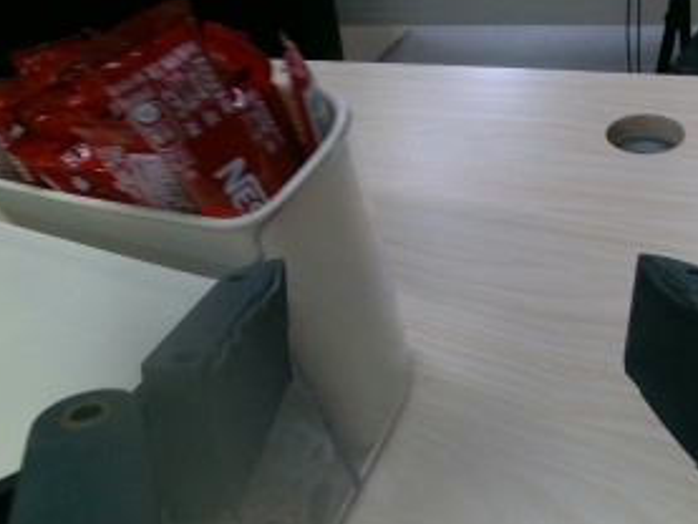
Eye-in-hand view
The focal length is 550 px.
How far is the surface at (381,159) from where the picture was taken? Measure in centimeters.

Estimated at 40.8cm.

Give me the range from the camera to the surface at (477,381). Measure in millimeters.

It's about 249mm away.

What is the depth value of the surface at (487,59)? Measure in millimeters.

Approximately 1903mm.

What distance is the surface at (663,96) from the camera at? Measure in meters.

Maybe 0.375m.

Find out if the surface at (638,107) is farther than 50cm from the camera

no

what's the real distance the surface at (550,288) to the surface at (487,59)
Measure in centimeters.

Around 182.8cm.

